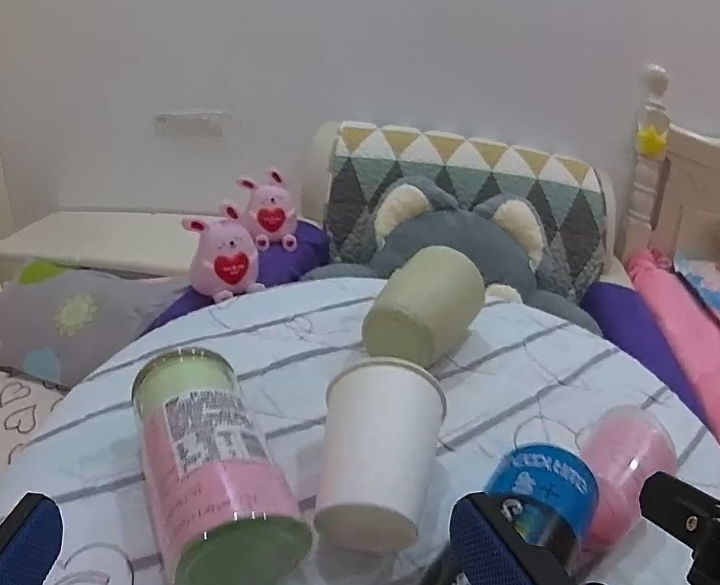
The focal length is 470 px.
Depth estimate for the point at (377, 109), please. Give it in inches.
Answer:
46
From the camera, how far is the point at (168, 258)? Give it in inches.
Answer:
43
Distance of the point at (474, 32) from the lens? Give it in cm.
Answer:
101
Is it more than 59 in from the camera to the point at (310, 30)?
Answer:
no
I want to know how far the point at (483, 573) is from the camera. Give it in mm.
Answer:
89
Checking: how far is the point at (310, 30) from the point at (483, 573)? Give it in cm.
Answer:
126
